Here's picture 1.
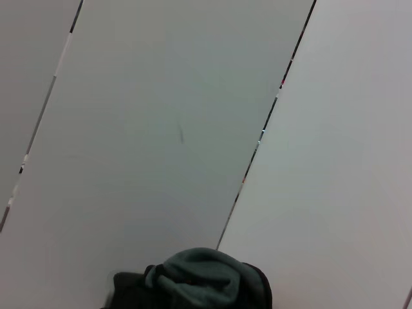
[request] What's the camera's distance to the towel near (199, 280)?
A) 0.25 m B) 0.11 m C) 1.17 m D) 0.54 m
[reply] D
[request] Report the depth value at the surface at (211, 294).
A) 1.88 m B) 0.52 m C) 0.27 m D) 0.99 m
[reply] B
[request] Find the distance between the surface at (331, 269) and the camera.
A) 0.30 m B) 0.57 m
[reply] B
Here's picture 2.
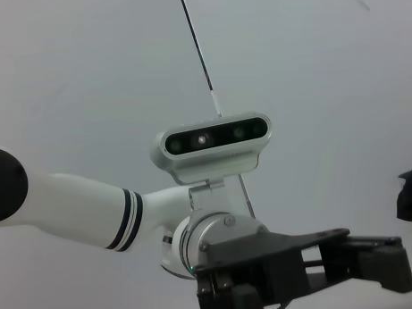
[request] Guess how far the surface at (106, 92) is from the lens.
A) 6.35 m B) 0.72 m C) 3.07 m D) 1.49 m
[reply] B
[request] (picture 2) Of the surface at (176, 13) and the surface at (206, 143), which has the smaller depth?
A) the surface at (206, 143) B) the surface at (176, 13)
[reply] A
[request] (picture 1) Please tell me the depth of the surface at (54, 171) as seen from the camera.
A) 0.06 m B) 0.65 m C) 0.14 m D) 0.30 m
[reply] B
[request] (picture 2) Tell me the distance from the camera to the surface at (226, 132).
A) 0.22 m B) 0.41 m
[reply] B
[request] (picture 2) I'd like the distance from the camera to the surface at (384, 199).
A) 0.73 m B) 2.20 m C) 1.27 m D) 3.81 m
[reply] A
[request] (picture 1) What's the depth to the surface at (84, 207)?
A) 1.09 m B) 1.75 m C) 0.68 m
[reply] C
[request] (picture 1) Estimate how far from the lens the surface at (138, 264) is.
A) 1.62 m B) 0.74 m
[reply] B
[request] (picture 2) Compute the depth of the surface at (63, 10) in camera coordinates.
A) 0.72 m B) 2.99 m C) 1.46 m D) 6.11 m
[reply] A
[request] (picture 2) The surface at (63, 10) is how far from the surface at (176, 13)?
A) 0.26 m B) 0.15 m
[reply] B
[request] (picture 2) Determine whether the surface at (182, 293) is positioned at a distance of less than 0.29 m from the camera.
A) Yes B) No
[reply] B
